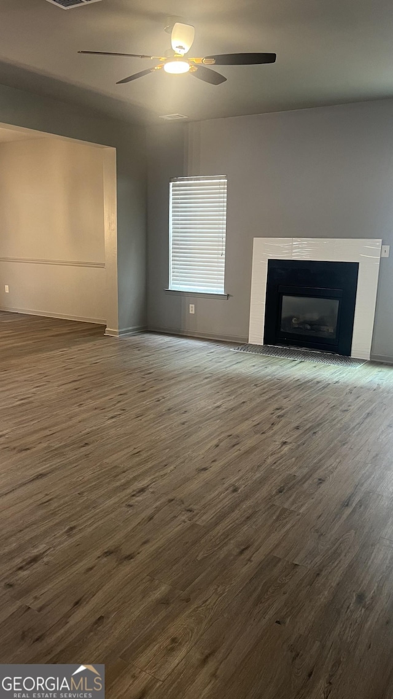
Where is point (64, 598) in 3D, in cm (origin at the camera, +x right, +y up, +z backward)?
(-48, -91, -183)

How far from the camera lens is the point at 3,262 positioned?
8.82 meters

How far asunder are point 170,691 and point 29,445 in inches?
79.4

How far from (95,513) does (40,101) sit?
14.9 ft

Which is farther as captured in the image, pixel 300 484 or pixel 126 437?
pixel 126 437

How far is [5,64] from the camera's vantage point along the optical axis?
13.9 feet

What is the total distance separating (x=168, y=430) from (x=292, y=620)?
1836 mm

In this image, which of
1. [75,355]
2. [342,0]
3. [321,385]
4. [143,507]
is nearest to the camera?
[143,507]

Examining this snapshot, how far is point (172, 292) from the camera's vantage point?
6.93m

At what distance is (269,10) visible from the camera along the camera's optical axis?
124 inches

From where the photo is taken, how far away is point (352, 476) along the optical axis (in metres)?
2.83

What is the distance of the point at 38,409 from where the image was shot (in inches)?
151

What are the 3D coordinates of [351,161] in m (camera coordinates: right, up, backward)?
(1.66, 2.01, -5.37)

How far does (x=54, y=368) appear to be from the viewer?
505cm

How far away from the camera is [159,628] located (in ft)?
5.57

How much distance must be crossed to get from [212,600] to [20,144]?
8125 millimetres

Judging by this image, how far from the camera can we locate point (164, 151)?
668cm

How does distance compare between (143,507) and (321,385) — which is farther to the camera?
(321,385)

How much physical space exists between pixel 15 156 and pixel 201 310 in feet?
14.2

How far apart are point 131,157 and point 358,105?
2899mm

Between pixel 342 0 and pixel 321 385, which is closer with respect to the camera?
pixel 342 0

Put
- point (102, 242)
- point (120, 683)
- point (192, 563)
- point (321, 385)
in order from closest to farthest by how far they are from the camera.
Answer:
point (120, 683), point (192, 563), point (321, 385), point (102, 242)

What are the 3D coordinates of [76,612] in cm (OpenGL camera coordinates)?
(-42, -92, -176)
